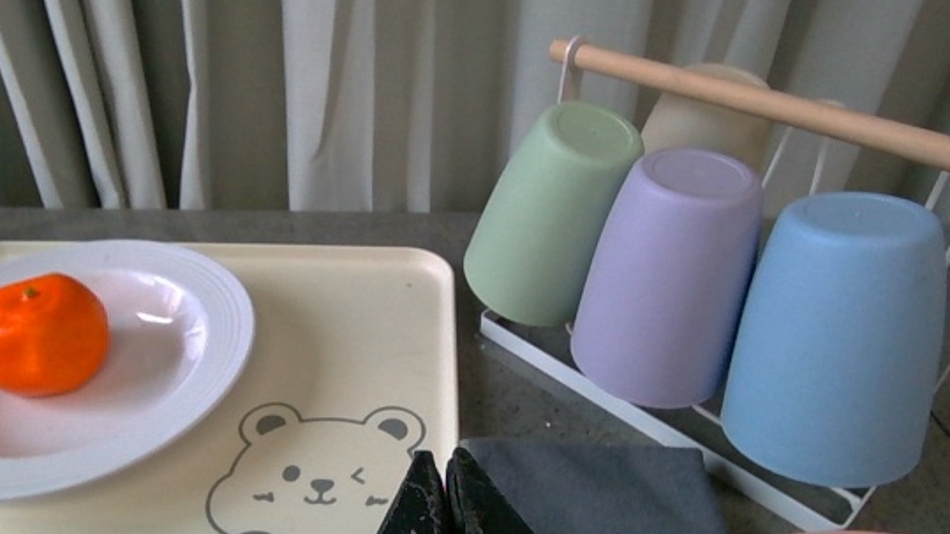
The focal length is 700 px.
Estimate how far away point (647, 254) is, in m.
0.294
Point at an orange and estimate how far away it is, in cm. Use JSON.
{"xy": [39, 330], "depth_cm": 38.2}
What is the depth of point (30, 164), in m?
0.595
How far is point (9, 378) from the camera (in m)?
0.389
